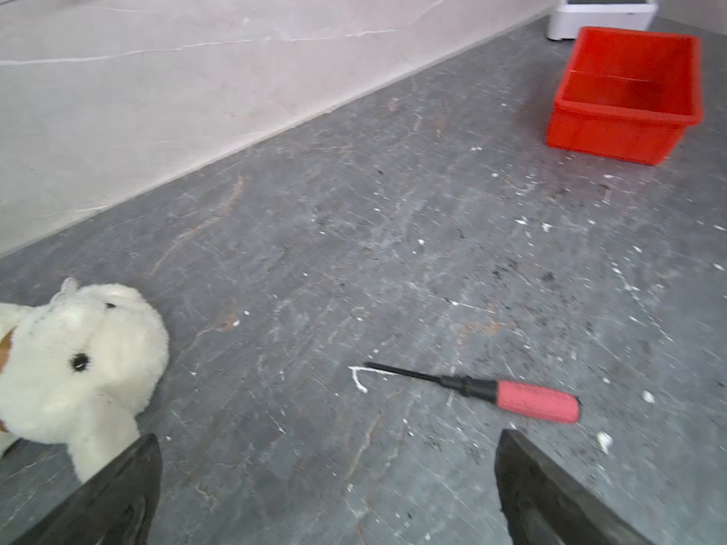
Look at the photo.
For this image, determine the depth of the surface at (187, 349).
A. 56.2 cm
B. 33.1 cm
B
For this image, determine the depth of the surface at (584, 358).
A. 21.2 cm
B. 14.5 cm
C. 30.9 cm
C
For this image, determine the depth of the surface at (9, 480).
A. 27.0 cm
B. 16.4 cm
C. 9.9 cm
A
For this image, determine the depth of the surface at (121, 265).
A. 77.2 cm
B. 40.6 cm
B
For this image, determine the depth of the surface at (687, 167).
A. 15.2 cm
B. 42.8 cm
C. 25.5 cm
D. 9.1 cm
B
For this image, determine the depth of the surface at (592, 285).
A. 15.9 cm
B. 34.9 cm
B
